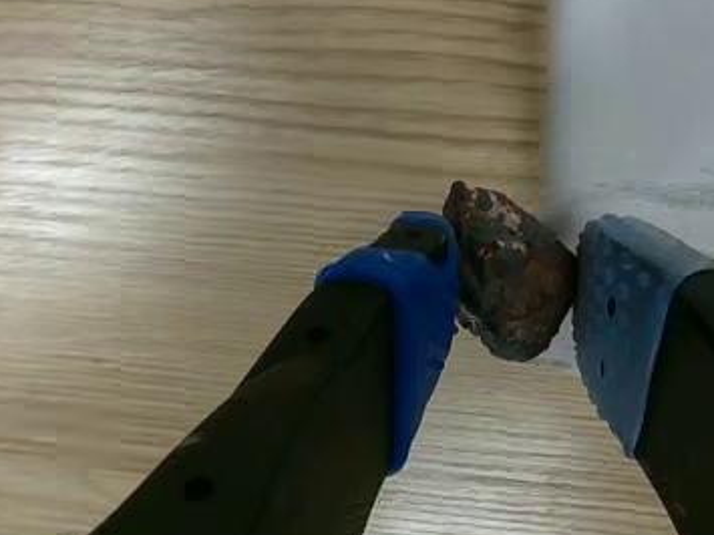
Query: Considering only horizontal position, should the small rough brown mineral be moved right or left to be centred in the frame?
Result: left
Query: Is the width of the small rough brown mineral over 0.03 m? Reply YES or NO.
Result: NO
